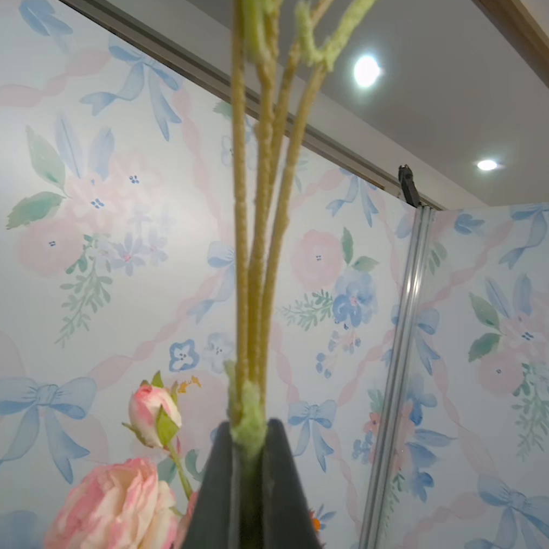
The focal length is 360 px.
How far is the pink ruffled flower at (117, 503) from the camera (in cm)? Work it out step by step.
True span ~ 5.6 cm
Edge pixels: (65, 503), (174, 503)
Span in pixels = 174 - 65 = 109 px
Distance from the camera = focal length * true span / span in pixels = 360 * 5.6 / 109 = 18.5 cm
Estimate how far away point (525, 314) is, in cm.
76.4
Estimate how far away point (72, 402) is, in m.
0.587
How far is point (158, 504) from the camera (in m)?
0.190
